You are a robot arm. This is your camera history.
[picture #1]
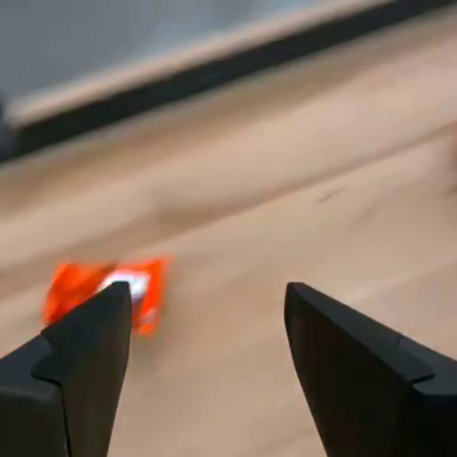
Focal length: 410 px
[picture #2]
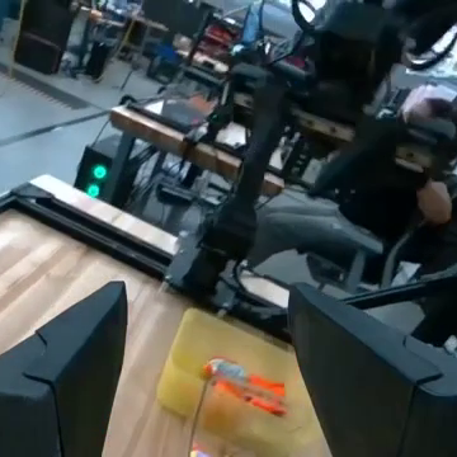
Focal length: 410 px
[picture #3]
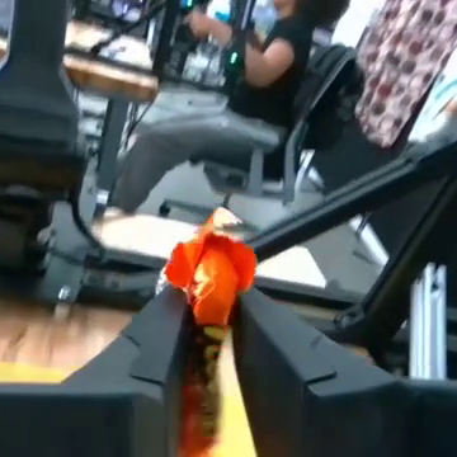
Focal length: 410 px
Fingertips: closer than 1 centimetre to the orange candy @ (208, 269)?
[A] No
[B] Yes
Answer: A
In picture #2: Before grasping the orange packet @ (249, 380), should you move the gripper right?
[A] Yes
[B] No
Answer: A
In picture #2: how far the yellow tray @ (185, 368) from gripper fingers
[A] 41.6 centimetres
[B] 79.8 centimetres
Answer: A
